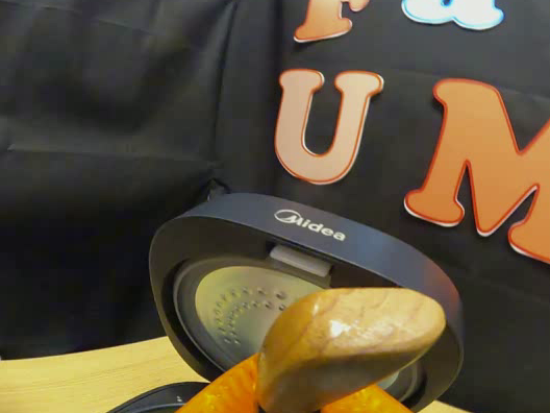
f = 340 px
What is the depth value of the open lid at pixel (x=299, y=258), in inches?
5.1 inches

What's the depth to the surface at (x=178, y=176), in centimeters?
96.0 centimeters

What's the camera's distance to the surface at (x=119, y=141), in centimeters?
83.3 centimeters

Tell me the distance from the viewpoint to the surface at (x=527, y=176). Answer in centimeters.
43.9 centimeters

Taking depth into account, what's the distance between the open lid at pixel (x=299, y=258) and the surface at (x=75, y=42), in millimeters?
887 millimeters

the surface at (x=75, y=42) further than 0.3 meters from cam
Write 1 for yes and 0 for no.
1

